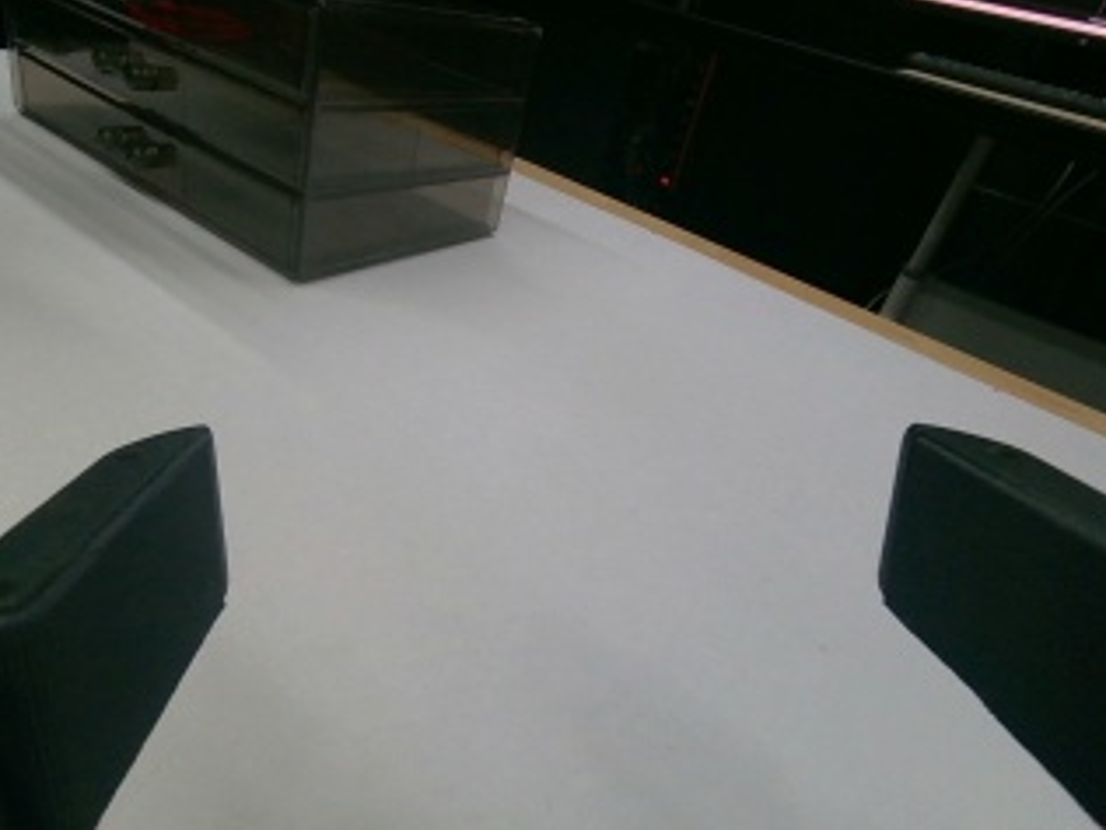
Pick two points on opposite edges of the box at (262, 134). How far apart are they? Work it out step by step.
True size ≈ 22.9 cm
Endpoints: (61, 134), (516, 134)
Apparent size = 516 - 61 = 455 px
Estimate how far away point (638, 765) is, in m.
0.156
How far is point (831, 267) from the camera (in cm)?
179.2
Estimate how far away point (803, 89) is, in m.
1.757
